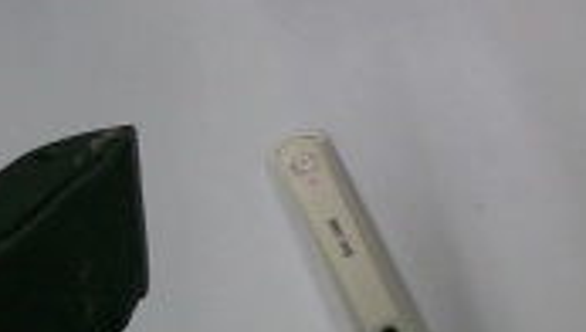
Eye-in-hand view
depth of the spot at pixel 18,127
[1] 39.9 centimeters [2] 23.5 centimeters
[2] 23.5 centimeters
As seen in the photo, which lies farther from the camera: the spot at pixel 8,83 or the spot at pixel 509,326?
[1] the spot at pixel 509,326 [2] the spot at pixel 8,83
[2] the spot at pixel 8,83
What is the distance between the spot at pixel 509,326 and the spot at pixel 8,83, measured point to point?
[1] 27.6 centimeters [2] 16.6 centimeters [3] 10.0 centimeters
[2] 16.6 centimeters
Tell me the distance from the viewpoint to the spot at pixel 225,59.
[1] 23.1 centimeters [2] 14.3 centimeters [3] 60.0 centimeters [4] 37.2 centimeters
[1] 23.1 centimeters
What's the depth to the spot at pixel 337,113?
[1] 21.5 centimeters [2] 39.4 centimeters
[1] 21.5 centimeters
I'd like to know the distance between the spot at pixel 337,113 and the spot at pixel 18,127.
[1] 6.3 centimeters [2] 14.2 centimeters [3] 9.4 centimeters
[3] 9.4 centimeters
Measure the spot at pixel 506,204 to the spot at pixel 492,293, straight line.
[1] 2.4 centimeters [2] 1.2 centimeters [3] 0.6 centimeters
[1] 2.4 centimeters
